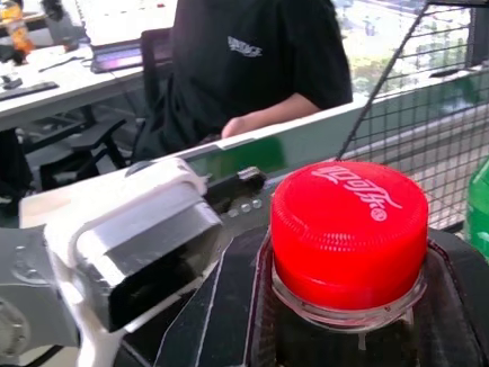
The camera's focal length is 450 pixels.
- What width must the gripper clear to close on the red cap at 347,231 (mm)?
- Close to 27 mm.
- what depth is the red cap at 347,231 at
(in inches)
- The depth is 2.9 in.
